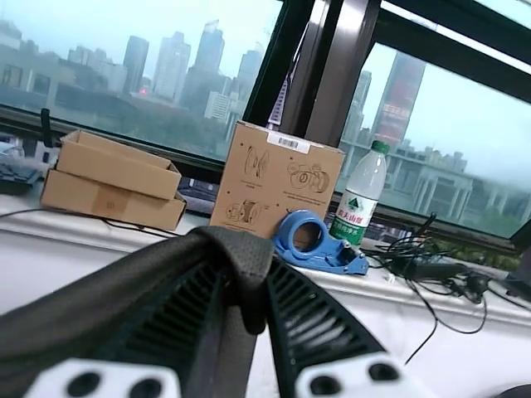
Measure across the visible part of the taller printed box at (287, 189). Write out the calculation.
Actual size ≈ 18.3 cm
Edge pixels: (224, 172), (329, 201)
Size in pixels = √((329 - 224)² + (201 - 172)²) = 109 px
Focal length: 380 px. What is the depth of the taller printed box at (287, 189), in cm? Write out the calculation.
Depth = focal length × actual size / size in pixels = 380 × 18.3 / 109 = 63.8 cm
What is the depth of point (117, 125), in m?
0.841
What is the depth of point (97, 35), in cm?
78.7
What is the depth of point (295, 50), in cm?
76.7
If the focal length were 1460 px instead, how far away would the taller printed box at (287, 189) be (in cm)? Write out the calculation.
Depth = focal length × actual size / size in pixels = 1460 × 18.3 / 109 = 245.1 cm
